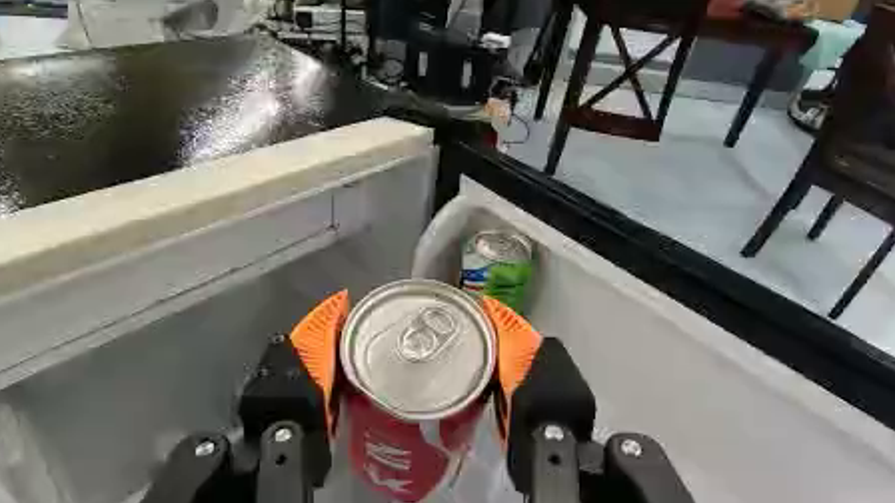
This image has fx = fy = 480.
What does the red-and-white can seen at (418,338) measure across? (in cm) 4.6 centimeters
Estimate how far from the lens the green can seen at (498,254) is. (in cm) 40.4 centimeters
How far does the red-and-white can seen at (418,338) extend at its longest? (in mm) 90 millimeters
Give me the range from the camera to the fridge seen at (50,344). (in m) 0.347 meters
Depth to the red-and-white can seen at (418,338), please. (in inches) 6.9 inches
